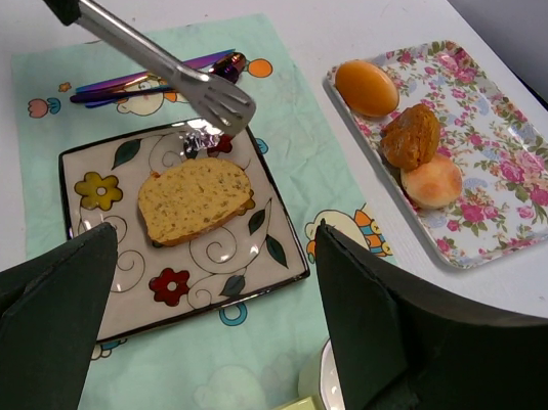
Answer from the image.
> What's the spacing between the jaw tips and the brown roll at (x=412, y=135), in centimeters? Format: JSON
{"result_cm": 35.1}
